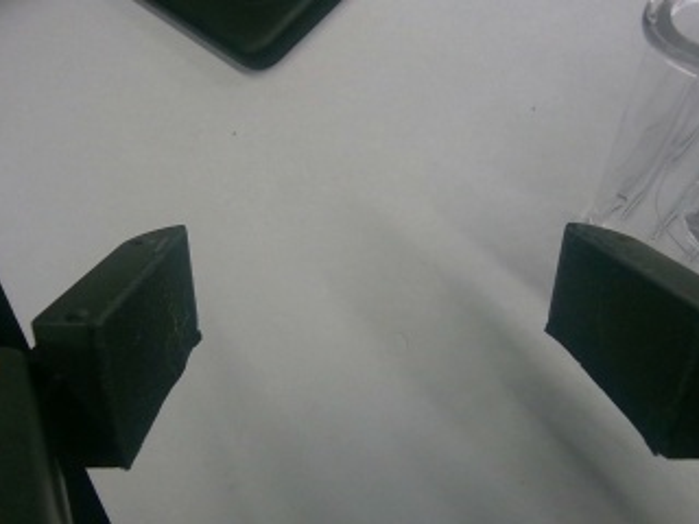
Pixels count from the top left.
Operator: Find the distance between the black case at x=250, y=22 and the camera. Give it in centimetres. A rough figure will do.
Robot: 20
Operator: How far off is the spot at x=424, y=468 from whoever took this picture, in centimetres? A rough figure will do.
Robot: 12
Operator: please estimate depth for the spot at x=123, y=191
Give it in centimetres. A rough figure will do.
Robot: 20
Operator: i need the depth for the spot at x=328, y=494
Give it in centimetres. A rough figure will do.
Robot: 13
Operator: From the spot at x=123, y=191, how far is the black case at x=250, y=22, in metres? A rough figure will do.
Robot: 0.09
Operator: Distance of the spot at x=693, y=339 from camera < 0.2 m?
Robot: Yes
